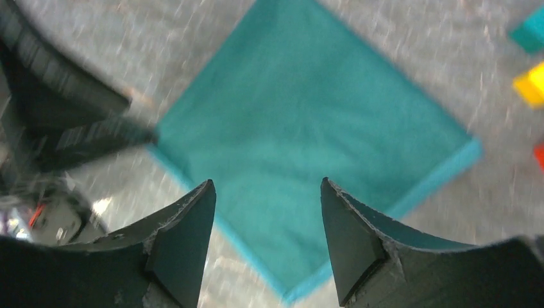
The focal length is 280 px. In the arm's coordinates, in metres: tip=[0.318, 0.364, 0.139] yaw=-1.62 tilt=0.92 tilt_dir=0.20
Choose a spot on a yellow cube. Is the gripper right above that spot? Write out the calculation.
Yellow cube: at (529, 81)
Going straight down, the gripper lands at: (308, 171)
Error right in the picture ≈ 0.166 m
Error up in the picture ≈ 0.070 m
Picture right, in the arm's axes = (cos(yaw), sin(yaw)) = (cos(-1.62), sin(-1.62)) = (-0.049, -0.999)
Picture up, in the arm's axes = (-sin(yaw), cos(yaw)) = (0.999, -0.049)
Move = error right × picture right + error up × picture up = 0.166 × (-0.049, -0.999) + 0.070 × (0.999, -0.049) = (0.062, -0.169) m
Target = tip + move = (0.318, 0.364) + (0.062, -0.169) = (0.380, 0.195) m
Length of the move = √(0.062² + (-0.169)²) = 0.180 m
Lined up (within 0.02 m)? 0.180 ≥ 0.02, so no
